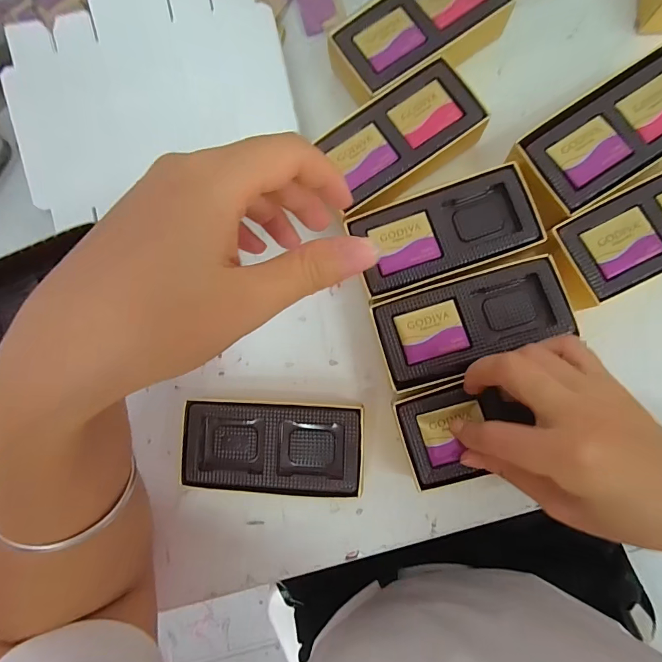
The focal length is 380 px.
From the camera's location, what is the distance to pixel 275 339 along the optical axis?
27.3 centimetres

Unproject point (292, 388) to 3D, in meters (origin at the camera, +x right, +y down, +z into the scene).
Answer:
(-0.027, 0.041, 0.269)

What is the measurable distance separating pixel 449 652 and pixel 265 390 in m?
0.191

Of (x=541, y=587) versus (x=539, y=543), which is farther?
(x=539, y=543)

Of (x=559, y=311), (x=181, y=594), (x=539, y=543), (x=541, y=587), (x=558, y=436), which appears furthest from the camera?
(x=539, y=543)

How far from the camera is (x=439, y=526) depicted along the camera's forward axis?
0.829 ft

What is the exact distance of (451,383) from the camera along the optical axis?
232 millimetres

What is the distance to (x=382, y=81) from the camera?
0.828ft

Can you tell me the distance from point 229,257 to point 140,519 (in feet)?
0.604

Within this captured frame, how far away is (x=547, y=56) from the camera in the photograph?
0.275m

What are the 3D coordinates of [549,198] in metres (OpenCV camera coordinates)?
(0.135, -0.082, 0.234)

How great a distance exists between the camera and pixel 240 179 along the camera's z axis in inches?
4.77

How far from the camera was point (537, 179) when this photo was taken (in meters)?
0.235

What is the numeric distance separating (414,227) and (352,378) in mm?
109

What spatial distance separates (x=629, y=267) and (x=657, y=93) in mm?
110

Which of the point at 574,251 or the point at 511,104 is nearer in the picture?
the point at 574,251

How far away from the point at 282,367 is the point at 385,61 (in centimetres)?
21.9

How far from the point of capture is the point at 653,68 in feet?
0.767

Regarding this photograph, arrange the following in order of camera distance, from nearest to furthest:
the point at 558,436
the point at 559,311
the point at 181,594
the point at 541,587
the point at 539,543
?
the point at 558,436 < the point at 559,311 < the point at 181,594 < the point at 541,587 < the point at 539,543

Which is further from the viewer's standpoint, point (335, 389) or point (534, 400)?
point (335, 389)

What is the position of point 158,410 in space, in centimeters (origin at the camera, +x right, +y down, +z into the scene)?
(-12.7, 5.8, 27.8)

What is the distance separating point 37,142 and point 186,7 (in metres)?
0.141

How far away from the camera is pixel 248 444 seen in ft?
0.807
